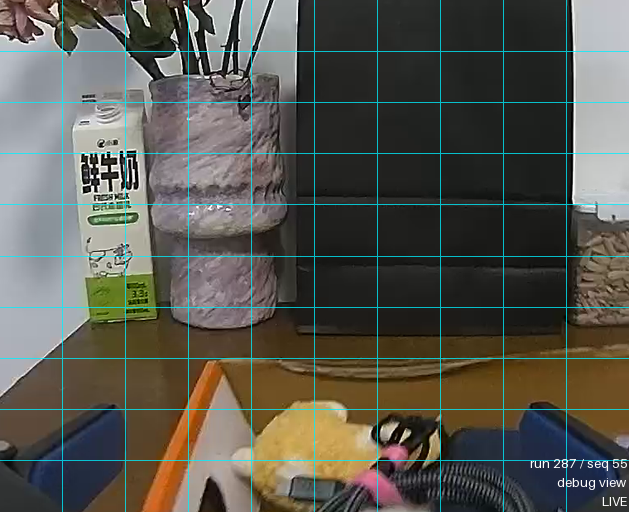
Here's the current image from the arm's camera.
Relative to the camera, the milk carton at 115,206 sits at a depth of 59.5 cm.
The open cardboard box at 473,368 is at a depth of 34.3 cm.
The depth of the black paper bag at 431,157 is 54.5 cm.
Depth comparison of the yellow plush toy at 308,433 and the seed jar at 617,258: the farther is the seed jar.
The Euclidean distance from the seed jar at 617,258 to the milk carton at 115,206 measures 49.8 cm.
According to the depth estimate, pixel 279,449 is 29.2 cm from the camera.
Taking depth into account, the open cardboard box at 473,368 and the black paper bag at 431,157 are 25.4 cm apart.
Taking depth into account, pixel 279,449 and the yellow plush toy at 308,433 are 1.6 cm apart.
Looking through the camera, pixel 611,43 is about 60.0 cm away.
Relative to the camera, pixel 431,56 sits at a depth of 52.7 cm.
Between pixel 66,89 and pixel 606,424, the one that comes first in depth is pixel 606,424.
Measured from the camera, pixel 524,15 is 50.3 cm away.
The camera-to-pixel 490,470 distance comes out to 23.3 cm.
